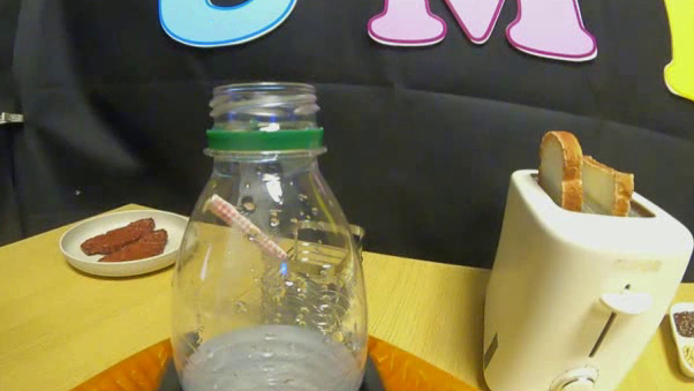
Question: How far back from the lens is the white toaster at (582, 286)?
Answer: 179 millimeters

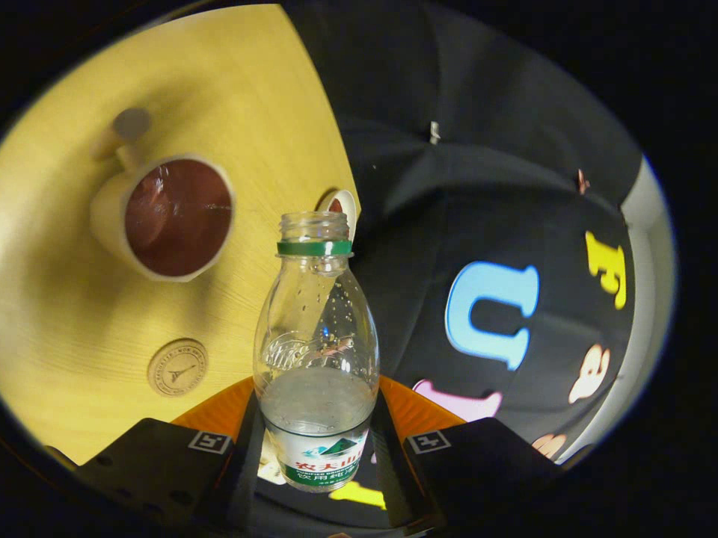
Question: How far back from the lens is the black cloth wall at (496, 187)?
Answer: 785 millimeters

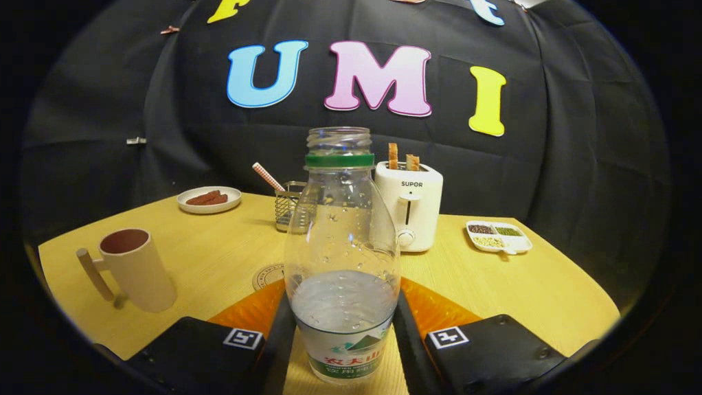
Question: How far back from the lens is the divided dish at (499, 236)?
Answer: 424 millimeters

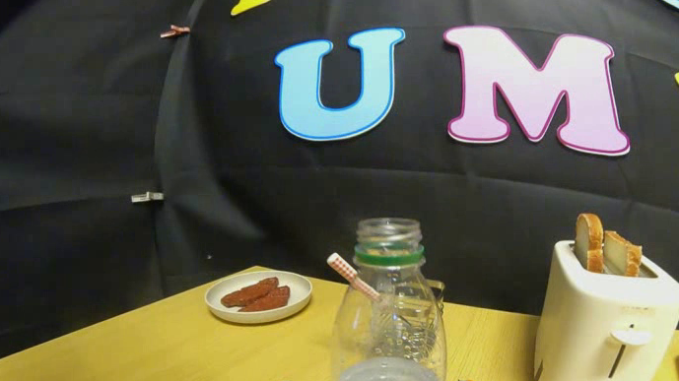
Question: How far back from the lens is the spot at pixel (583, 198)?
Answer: 448 millimeters

